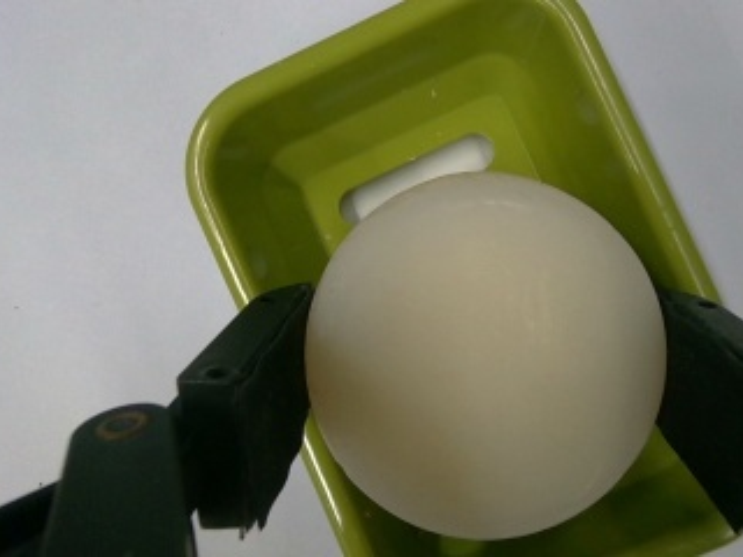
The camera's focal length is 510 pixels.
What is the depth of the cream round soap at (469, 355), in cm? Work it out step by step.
True size ≈ 5.8 cm
Edge pixels: (307, 355), (665, 355)
Apparent size = 665 - 307 = 358 px
Depth = focal length × true size / apparent size = 510 × 5.8 / 358 = 8.3 cm
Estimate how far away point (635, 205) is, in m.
0.104
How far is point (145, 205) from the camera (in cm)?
14.5
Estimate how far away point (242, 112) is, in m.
0.108
